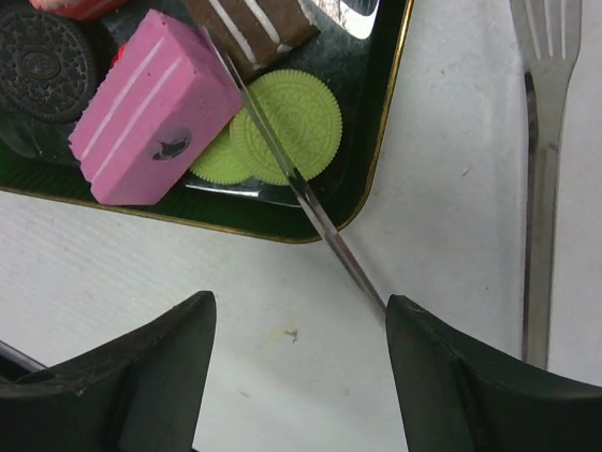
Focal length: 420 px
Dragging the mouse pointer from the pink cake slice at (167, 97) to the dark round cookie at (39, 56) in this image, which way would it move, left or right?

Left

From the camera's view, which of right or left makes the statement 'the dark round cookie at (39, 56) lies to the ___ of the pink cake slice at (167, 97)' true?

Left

